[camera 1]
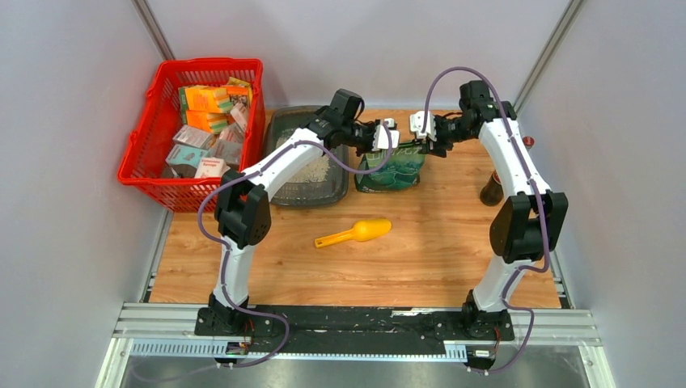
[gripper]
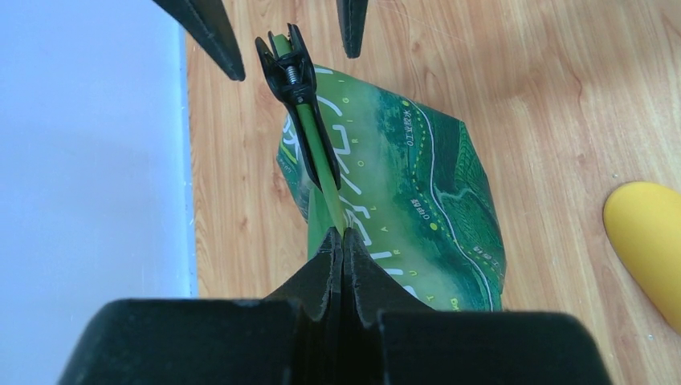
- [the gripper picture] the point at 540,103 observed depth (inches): 11.3
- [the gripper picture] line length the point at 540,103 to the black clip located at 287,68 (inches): 9.1
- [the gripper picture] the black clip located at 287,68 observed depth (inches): 6.3
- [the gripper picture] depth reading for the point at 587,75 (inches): 10.8
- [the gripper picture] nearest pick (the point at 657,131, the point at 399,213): point at 399,213
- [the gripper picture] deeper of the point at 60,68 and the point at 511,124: point at 60,68
